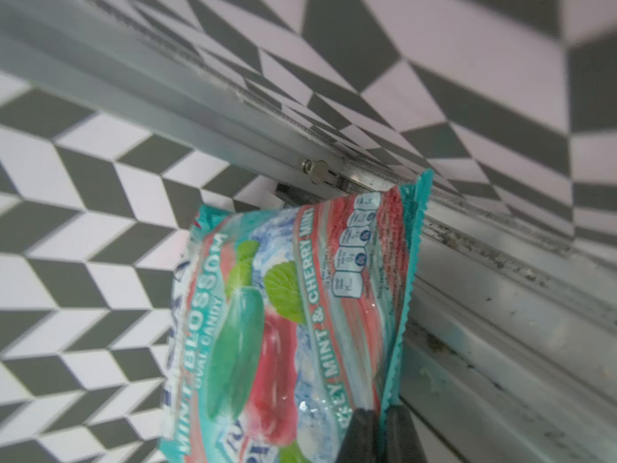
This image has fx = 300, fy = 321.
The spot at pixel (448,113) is how far from the camera?
a: 6.1 centimeters
b: 9.2 centimeters
Answer:
a
Depth of the spot at pixel (395,360) from the viewer?
a: 8.4 centimeters
b: 5.0 centimeters
Answer:
a
Who's closer to the camera, the spot at pixel (161,26) or the spot at pixel (164,211)?
a: the spot at pixel (161,26)
b: the spot at pixel (164,211)
Answer:
a
depth of the spot at pixel (66,404)
a: 19.5 centimeters
b: 6.2 centimeters
c: 11.0 centimeters
d: 3.5 centimeters
Answer:
a
Pick the nearer of the spot at pixel (20,324) and the spot at pixel (225,35).
a: the spot at pixel (225,35)
b: the spot at pixel (20,324)
Answer:
a
Tell me the distance between the spot at pixel (161,26) and the spot at pixel (395,360).
a: 27.9 centimeters
b: 13.1 centimeters
Answer:
b
I'm wondering how far the spot at pixel (225,35) is from the spot at pixel (164,211).
a: 5.4 centimeters
b: 11.9 centimeters
Answer:
b
